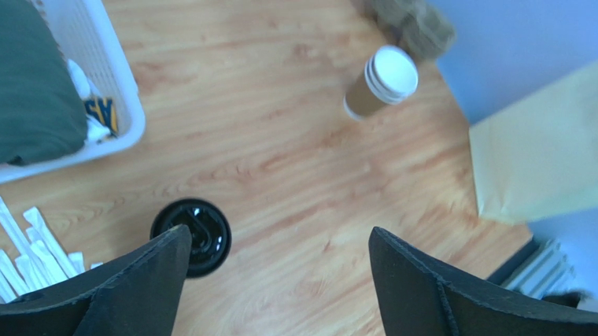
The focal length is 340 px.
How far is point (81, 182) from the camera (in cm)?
42.9
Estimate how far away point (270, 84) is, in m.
0.597
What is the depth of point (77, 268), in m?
0.396
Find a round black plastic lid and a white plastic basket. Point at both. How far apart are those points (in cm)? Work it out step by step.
Round black plastic lid: at (191, 212), depth ≈ 36.7 cm
White plastic basket: at (77, 17), depth ≈ 41.2 cm
Difference across the image ≈ 28.1 cm
Depth difference = 41.2 - 36.7 = 4.5 cm
Total distance = sqrt(difference across the image^2 + depth difference^2) = sqrt(28.1^2 + 4.5^2) = 28.5 cm
